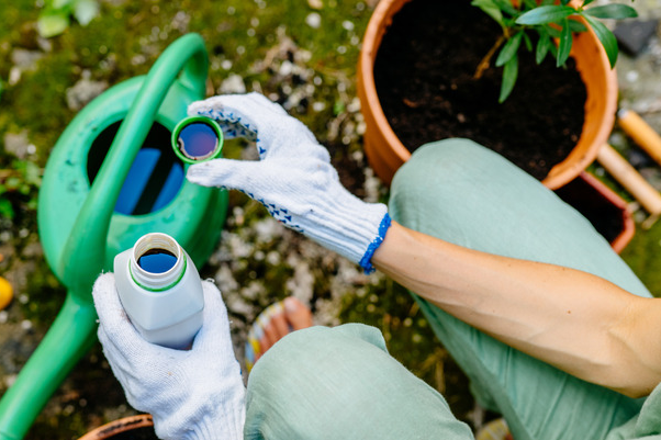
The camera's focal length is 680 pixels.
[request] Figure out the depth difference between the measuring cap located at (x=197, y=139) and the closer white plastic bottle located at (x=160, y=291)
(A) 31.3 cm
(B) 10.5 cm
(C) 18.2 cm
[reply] B
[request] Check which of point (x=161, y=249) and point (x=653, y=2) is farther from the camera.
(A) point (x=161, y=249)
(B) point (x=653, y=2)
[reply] B
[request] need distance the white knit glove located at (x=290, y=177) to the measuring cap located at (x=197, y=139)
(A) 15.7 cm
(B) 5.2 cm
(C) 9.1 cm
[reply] C
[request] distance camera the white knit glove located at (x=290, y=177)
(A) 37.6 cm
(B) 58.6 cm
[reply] B
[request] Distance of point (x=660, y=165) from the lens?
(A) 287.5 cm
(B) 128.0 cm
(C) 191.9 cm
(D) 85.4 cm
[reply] D
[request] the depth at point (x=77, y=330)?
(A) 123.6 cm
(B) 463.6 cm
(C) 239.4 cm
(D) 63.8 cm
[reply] D
